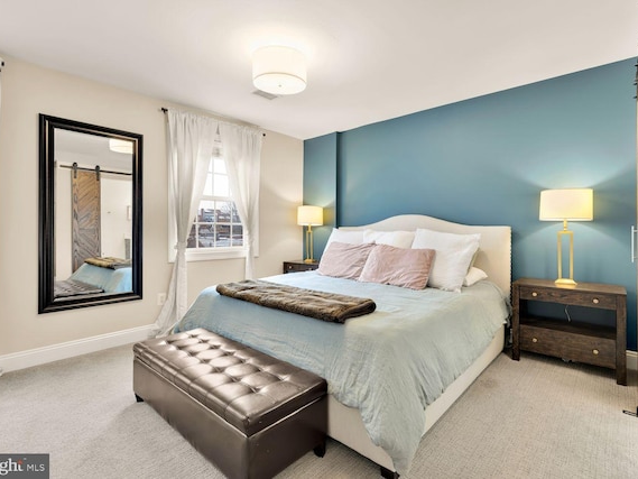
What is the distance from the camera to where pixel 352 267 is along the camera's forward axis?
3.31m

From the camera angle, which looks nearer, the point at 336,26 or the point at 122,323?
the point at 336,26

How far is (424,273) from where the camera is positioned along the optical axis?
9.25 feet

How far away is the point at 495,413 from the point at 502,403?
16cm

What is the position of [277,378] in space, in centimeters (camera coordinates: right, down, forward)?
(-20, 69, 168)

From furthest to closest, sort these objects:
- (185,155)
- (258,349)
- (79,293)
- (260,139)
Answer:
(260,139) > (185,155) > (79,293) > (258,349)

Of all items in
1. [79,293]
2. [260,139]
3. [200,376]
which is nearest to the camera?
[200,376]

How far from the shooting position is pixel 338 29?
228cm

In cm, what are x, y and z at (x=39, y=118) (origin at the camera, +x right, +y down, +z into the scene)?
(-230, -100, 288)

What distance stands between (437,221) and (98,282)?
3.43 metres

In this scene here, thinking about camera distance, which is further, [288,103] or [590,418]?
[288,103]

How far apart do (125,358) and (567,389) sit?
350 cm

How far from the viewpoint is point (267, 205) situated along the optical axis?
4.63m

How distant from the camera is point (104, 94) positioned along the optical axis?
10.6ft

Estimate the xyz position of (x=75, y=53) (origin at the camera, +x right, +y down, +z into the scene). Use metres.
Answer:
(-1.86, -1.42, 2.67)

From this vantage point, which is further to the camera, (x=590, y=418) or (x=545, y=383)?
(x=545, y=383)

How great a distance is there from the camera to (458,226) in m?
3.47

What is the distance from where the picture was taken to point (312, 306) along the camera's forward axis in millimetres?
1936

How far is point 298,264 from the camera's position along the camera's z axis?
448 cm

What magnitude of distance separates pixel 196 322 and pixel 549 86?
11.9 feet

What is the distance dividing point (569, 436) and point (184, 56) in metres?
3.58

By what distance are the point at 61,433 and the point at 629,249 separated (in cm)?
409

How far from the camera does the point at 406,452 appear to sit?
1.44m
